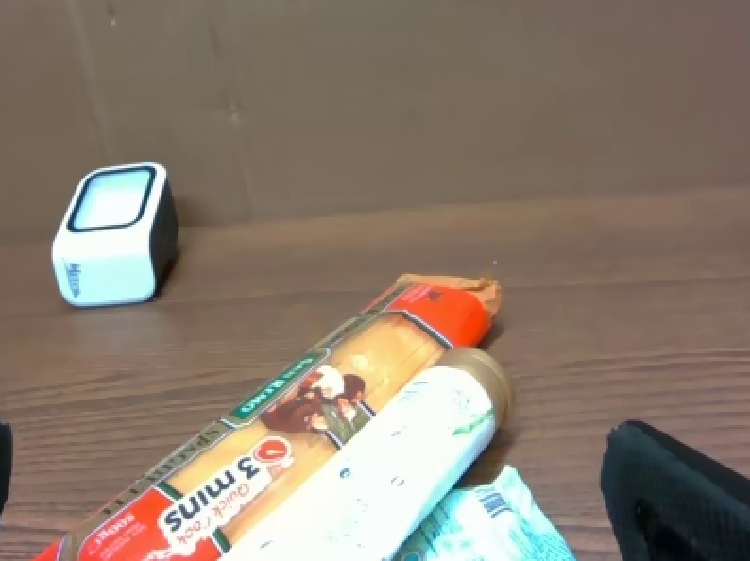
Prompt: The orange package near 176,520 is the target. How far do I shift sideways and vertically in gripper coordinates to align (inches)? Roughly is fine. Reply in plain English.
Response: In the gripper's own frame, pointing the fingers straight at the orange package near 176,520 calls for a shift of 2 inches to the left and 6 inches down.

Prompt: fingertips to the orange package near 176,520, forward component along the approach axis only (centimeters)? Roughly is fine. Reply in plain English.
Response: The along-axis distance from the fingertips to the orange package near 176,520 works out to 12 centimeters.

